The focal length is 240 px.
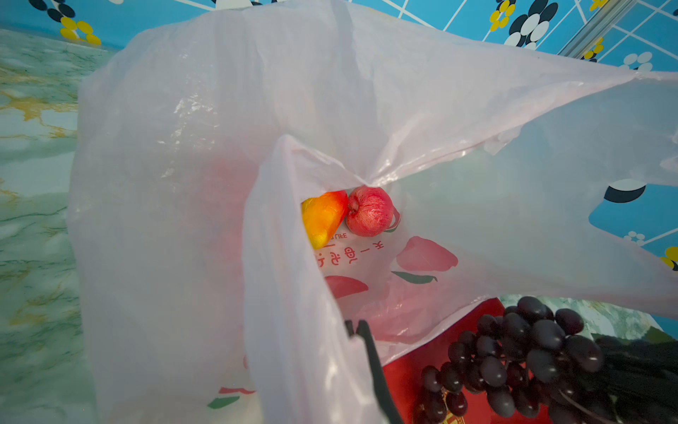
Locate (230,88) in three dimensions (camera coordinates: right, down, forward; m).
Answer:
(-0.070, -0.057, 0.133)

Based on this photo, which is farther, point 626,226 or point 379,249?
point 626,226

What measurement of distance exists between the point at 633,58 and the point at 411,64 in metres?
0.79

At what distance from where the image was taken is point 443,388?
20.7 centimetres

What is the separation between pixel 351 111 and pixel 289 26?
6.8cm

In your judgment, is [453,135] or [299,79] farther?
[299,79]

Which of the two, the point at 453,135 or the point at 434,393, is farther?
the point at 434,393

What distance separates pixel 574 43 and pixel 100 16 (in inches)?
37.78

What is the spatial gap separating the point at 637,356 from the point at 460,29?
0.55 metres

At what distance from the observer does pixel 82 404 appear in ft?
0.50

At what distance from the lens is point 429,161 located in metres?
0.09

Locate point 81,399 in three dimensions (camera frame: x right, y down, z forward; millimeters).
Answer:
(-174, 120, 152)

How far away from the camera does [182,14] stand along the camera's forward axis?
35.0cm

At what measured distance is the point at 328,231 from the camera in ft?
0.83

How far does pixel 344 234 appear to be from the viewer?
0.988 feet

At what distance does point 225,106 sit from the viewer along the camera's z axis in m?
0.13

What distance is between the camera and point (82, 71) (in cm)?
28.4
